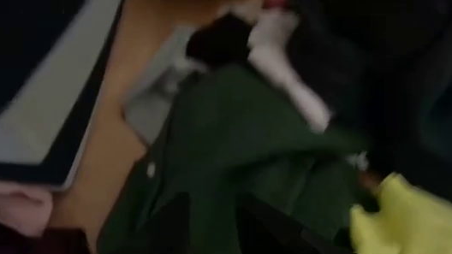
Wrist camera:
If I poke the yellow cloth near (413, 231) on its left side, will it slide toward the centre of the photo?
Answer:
no
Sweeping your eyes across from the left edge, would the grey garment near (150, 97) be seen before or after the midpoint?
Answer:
before
